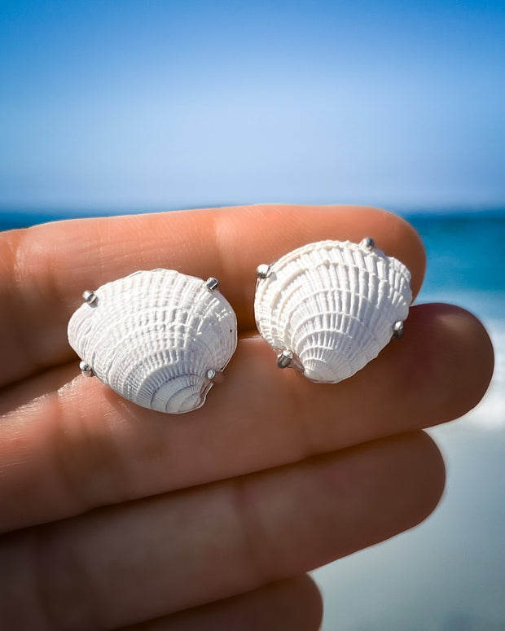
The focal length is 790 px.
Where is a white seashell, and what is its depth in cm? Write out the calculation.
Position in the image: (156, 338)
Endpoints: (68, 328), (234, 346)
Span in the image = √((234 − 68)² + (346 − 328)²) = 167 px
Real span ≈ 2.0 cm
Depth = focal length × real span ÷ span in the image = 790 × 2.0 ÷ 167 = 9.5 cm
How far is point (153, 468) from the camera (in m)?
0.099
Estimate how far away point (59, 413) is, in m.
0.099
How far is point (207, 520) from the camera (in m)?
0.100
